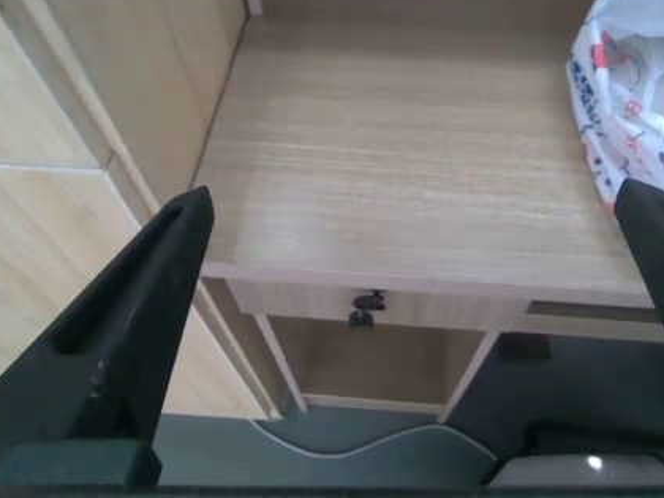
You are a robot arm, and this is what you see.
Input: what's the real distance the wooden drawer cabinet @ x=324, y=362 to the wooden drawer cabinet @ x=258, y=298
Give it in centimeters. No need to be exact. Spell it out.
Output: Forty-nine centimetres
